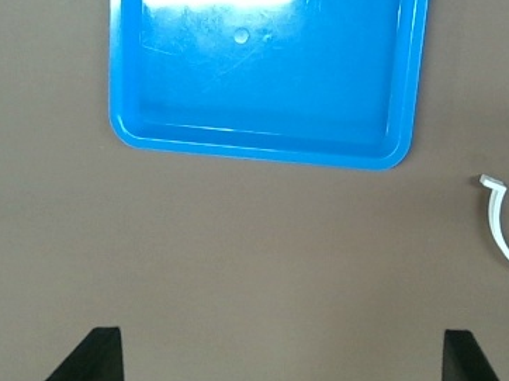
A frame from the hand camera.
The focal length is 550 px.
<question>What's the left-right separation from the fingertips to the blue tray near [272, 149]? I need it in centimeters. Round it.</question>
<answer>4 to the left</answer>
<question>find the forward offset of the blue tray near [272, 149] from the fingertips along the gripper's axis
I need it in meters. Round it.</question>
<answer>0.44</answer>
